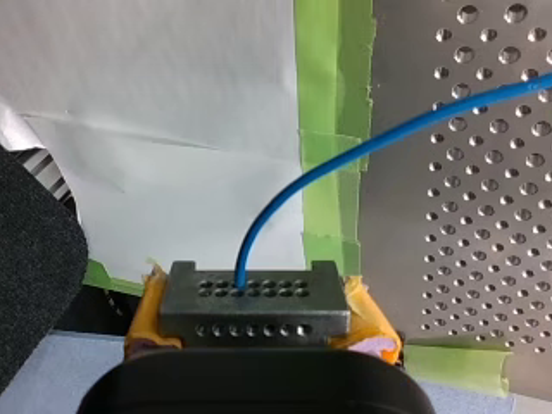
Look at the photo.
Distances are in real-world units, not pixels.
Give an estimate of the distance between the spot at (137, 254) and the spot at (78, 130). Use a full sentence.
The spot at (78, 130) lies at a distance from the spot at (137, 254) of about 13.9 centimeters.
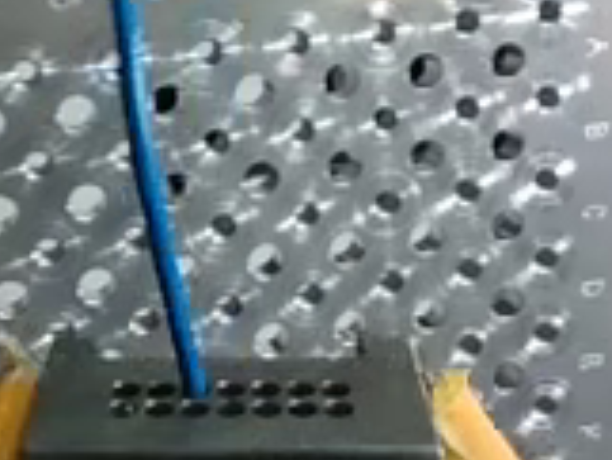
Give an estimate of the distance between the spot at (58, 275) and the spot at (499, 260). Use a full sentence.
The spot at (499, 260) lies at a distance from the spot at (58, 275) of about 10.7 centimeters.
